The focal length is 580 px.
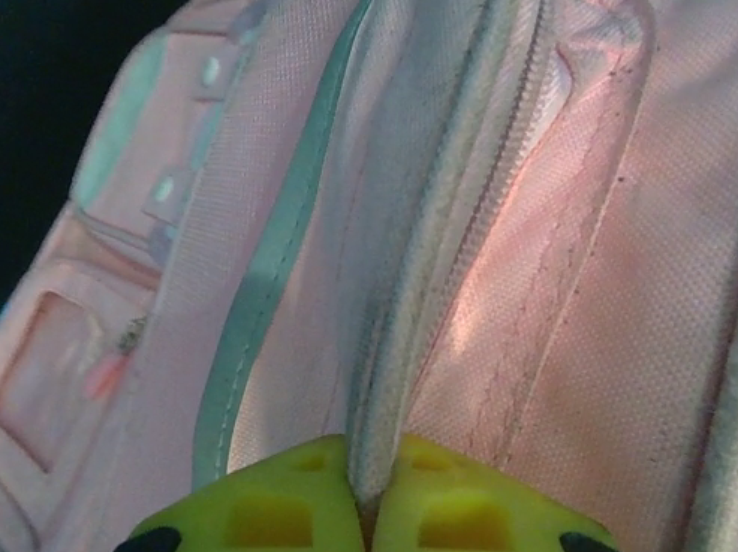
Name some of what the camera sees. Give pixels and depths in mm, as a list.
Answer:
- backpack (554, 270): 102 mm

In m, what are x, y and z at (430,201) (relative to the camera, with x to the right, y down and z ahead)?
(0.008, -0.010, 0.078)

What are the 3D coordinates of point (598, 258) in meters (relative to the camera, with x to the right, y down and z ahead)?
(0.040, -0.003, 0.101)

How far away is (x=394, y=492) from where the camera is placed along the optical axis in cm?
7.1

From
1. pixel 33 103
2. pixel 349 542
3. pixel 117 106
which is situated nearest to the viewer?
pixel 349 542

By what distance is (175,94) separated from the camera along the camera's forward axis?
1.018 feet

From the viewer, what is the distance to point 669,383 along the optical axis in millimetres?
88

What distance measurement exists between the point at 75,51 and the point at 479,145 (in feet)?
1.27

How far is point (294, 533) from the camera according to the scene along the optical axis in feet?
0.24

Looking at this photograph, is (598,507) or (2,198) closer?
(598,507)

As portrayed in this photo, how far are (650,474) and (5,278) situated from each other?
1.475ft

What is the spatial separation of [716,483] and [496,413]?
0.03 m

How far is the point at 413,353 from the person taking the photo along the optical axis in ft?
0.25

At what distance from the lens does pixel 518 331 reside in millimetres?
100

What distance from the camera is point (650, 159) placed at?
0.337 feet

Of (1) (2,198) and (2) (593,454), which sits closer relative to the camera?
(2) (593,454)

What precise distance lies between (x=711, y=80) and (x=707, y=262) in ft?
0.12

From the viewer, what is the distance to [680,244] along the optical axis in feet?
0.31
